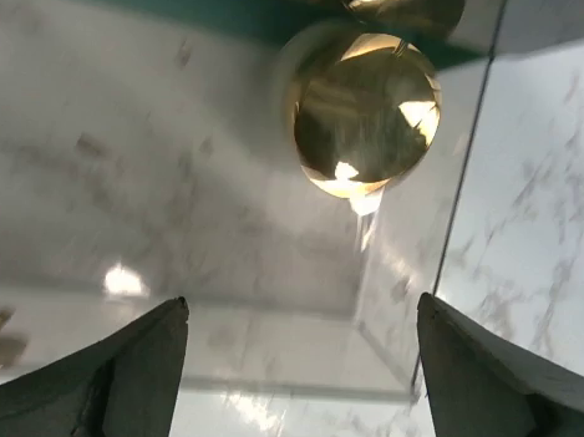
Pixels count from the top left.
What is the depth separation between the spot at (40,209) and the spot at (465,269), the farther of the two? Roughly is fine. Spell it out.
Two inches.
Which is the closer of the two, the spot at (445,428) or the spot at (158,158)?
The spot at (445,428).
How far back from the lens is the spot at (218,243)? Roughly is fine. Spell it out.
Nine inches.
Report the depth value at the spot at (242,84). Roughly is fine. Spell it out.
Nine inches.
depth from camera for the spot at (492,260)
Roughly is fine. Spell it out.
Ten inches.
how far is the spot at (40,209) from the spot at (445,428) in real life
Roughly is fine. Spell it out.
Seven inches.
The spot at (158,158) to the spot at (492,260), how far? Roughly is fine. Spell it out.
Seven inches.
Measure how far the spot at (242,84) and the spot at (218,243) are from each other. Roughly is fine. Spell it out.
Three inches.
